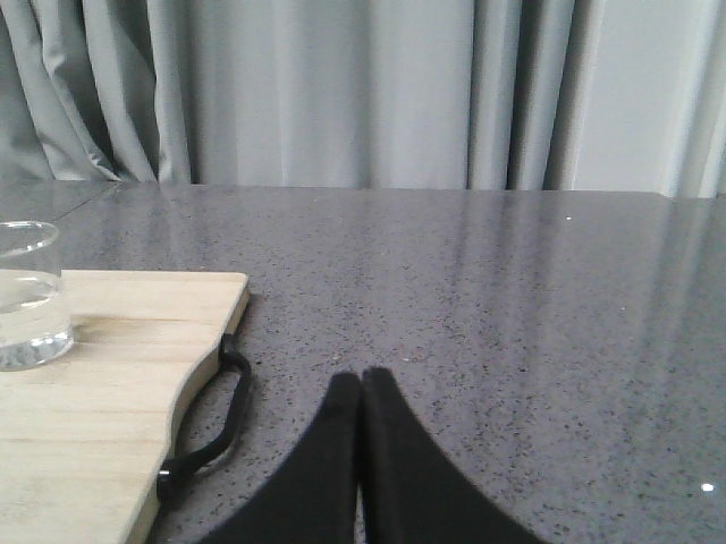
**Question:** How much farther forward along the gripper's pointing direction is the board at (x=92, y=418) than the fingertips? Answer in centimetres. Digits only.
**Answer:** 10.0

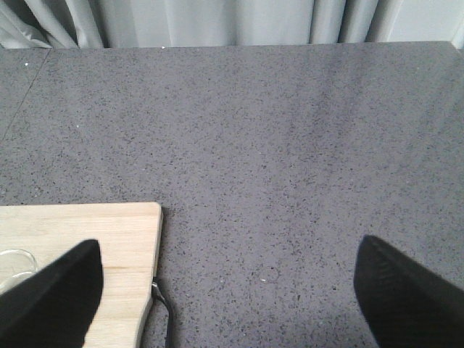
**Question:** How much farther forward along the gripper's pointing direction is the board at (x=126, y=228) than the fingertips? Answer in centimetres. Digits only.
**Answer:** 21.2

